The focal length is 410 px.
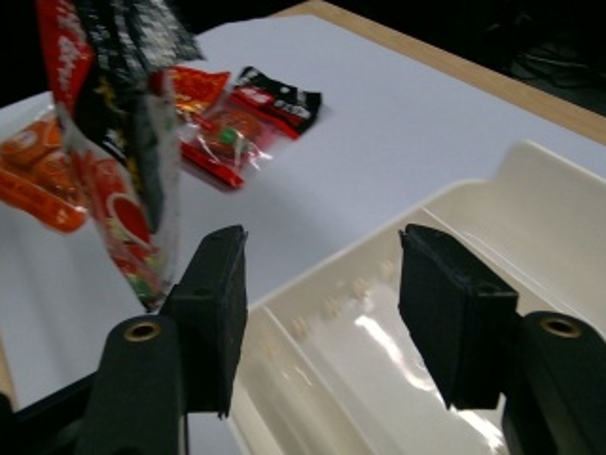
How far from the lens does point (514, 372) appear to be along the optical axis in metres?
0.071

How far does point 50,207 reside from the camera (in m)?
0.361

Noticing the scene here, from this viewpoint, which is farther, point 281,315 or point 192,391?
point 281,315

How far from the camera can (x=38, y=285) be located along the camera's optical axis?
1.036ft

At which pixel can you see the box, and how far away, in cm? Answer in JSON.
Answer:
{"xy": [495, 247], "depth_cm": 30.7}

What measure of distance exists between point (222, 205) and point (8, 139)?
0.808 ft

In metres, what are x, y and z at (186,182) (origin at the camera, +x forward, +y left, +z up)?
(0.385, 0.110, 0.042)

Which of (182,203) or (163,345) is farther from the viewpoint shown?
(182,203)

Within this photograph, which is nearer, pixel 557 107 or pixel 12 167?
pixel 12 167

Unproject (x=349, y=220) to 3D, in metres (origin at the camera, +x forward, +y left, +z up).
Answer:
(0.344, -0.038, 0.005)

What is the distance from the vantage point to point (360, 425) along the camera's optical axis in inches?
9.29

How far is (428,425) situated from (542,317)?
0.195 m

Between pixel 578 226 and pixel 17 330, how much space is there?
384mm

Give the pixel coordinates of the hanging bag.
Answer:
[120,143]

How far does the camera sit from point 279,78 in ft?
1.645

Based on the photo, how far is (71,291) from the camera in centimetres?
31.1

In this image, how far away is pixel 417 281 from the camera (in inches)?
3.59

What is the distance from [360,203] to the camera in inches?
14.02

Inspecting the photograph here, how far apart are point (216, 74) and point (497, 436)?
445 millimetres
